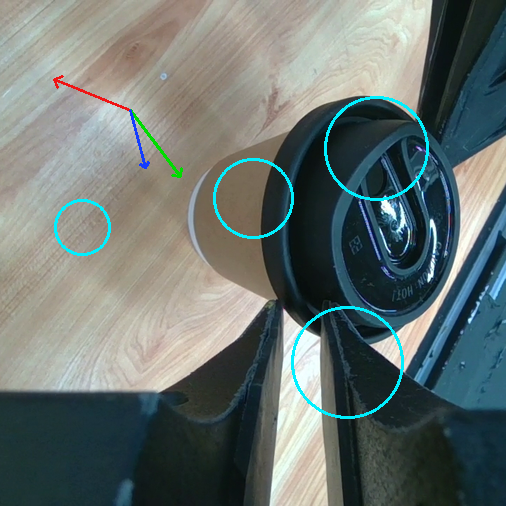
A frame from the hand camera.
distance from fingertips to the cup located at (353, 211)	3.8 centimetres
